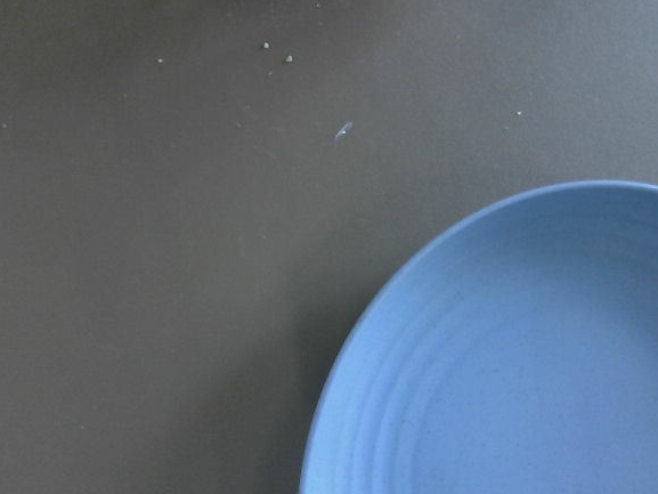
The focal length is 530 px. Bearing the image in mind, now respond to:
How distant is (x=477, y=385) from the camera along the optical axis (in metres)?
0.20

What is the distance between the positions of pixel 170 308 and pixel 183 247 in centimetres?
2.2

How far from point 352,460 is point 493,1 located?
0.18 m

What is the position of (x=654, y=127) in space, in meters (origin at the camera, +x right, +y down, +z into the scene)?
(0.136, -0.050, 0.221)

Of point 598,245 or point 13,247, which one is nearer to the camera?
point 13,247

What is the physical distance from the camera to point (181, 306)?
18.8 cm

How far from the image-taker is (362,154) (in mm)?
202

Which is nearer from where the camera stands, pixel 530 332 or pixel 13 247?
pixel 13 247

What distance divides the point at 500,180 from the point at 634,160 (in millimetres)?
60

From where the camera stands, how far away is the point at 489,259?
0.638ft

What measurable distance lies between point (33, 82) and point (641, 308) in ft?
0.80

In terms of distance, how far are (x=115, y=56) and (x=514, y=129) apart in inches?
6.04

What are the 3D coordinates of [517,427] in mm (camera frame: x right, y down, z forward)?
(71, 68, 200)

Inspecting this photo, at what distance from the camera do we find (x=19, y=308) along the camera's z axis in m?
0.18

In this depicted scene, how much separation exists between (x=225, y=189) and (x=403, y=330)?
81 millimetres

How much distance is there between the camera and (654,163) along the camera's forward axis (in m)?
0.22

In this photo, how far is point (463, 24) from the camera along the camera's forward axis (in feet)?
0.69

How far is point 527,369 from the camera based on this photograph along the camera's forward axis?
0.20 meters

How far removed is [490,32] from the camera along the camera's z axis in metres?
0.21

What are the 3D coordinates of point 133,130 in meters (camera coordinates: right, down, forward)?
(-0.070, -0.042, 0.190)
